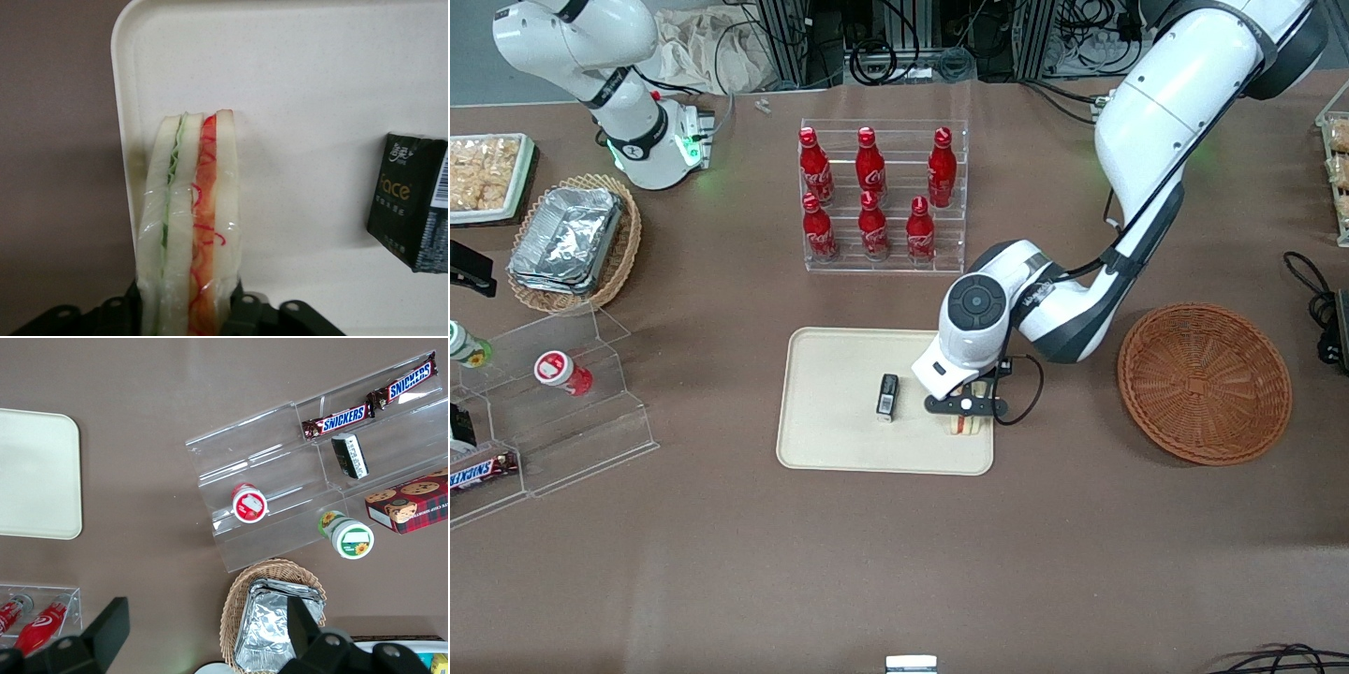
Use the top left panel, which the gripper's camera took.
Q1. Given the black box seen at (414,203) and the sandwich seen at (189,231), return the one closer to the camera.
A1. The sandwich

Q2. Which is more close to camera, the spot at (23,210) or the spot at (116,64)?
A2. The spot at (116,64)

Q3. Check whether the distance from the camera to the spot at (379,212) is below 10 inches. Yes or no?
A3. Yes

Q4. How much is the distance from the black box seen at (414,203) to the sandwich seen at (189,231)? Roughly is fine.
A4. 5 inches

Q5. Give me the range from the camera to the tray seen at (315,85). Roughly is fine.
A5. 7 inches

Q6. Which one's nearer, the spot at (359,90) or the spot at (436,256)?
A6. The spot at (436,256)

